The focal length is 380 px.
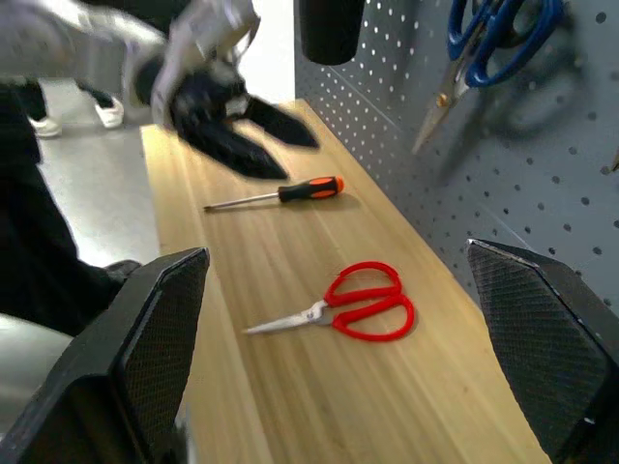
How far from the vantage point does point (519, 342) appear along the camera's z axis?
0.080 metres

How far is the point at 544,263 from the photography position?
76 millimetres

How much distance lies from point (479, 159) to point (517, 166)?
1.59 inches

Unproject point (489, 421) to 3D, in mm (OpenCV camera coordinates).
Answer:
(145, 151, 297)

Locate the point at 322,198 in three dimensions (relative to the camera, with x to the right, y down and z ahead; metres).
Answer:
(0.023, -0.044, 0.509)

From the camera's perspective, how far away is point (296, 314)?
1.220 ft

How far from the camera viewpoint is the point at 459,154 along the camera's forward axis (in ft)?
1.162

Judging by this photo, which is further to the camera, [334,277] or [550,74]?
[334,277]

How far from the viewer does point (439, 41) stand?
0.333 m

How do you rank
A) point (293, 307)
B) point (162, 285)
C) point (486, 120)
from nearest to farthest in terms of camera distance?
1. point (162, 285)
2. point (486, 120)
3. point (293, 307)

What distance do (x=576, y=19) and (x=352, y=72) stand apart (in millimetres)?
319

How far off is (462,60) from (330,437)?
30.5cm

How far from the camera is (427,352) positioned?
344 mm

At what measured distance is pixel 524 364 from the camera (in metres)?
0.078

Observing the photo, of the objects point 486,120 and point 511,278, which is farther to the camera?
point 486,120

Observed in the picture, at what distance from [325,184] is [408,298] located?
18.7cm

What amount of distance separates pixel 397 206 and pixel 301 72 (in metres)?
0.354

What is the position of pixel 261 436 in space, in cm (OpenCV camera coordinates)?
(-3.4, 16.0, 29.4)

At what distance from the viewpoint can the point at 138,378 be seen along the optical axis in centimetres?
6.2

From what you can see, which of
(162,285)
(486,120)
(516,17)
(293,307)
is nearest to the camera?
(162,285)

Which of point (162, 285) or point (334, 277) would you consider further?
point (334, 277)

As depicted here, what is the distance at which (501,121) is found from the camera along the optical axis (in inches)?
11.63
